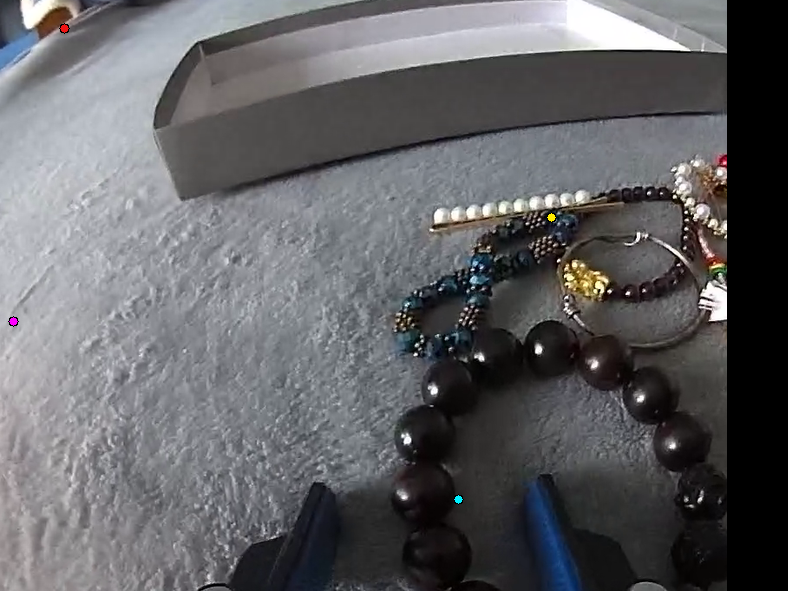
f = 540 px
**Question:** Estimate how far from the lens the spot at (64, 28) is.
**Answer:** Approximately 0.672 m.

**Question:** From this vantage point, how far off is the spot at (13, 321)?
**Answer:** Approximately 0.196 m.

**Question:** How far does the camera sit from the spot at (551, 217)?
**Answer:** Approximately 0.173 m.

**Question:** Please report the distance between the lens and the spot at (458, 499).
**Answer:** Approximately 0.111 m.

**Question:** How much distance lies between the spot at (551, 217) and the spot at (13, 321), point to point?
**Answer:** Approximately 0.219 m.

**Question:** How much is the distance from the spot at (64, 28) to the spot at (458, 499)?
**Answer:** Approximately 0.890 m.

